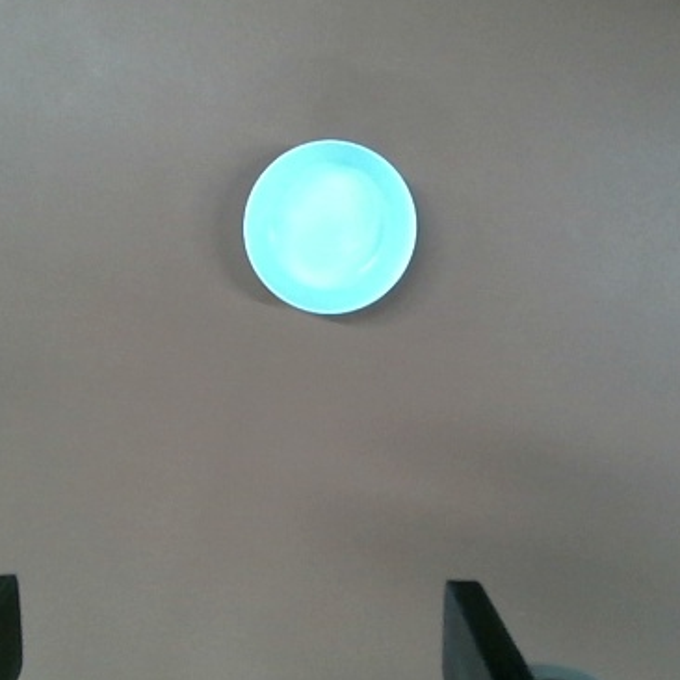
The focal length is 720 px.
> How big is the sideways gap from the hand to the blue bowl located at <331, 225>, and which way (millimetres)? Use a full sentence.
Relative to the jaws, the side-to-side position of the blue bowl located at <331, 225> is 48 mm to the right.
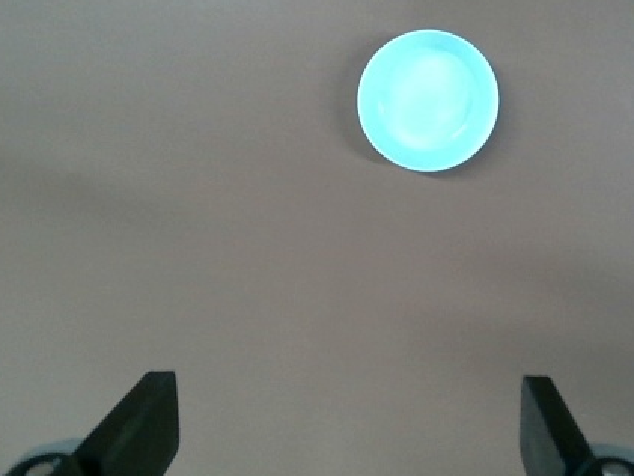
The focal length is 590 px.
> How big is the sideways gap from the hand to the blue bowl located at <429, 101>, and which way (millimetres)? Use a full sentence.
Relative to the jaws, the side-to-side position of the blue bowl located at <429, 101> is 47 mm to the right.
